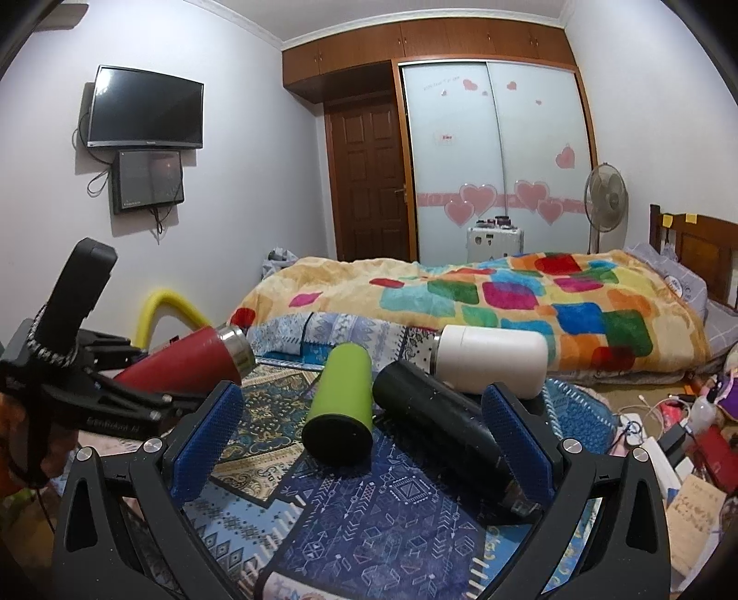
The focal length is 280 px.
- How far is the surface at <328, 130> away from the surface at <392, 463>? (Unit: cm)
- 307.7 centimetres
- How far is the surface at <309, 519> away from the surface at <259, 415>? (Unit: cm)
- 17.3 centimetres
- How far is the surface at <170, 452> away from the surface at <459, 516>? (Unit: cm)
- 21.2 centimetres
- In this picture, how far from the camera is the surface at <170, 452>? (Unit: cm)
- 6.1 centimetres
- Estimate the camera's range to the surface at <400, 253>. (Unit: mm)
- 2776 millimetres
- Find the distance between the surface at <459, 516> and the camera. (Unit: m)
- 0.171 metres
